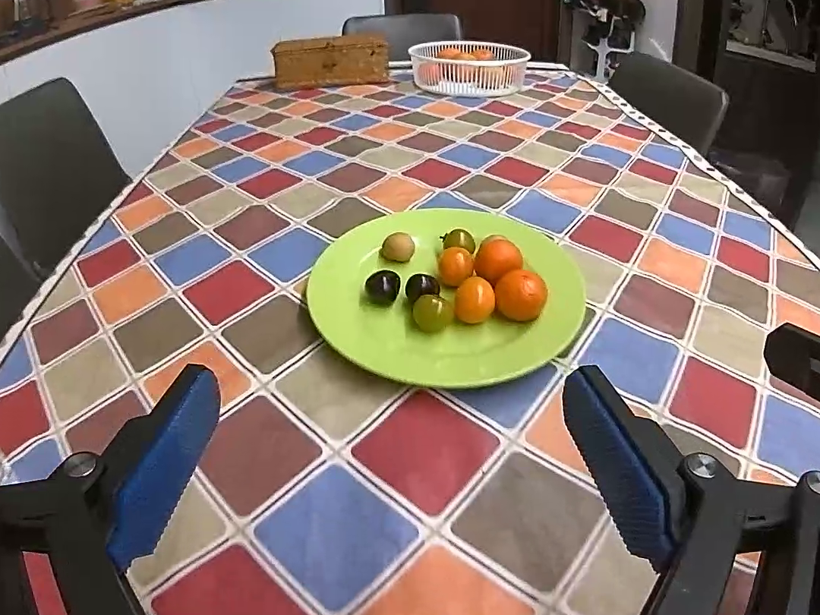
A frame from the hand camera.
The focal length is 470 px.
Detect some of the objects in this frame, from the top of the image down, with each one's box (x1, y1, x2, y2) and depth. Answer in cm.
dark gray chair: [342, 14, 463, 62], 128.5 cm
brown wicker box: [272, 34, 389, 90], 96.1 cm
white plastic basket: [408, 41, 531, 97], 85.6 cm
dark gray chair: [609, 52, 729, 155], 69.5 cm
green plate: [306, 209, 585, 389], 32.7 cm
green cherry tomato: [442, 229, 476, 253], 40.4 cm
orange fruit: [475, 238, 523, 285], 36.2 cm
orange fruit: [438, 247, 474, 287], 36.7 cm
orange fruit: [494, 269, 547, 322], 32.9 cm
orange fruit: [454, 276, 496, 324], 33.2 cm
green cherry tomato: [412, 294, 454, 333], 32.8 cm

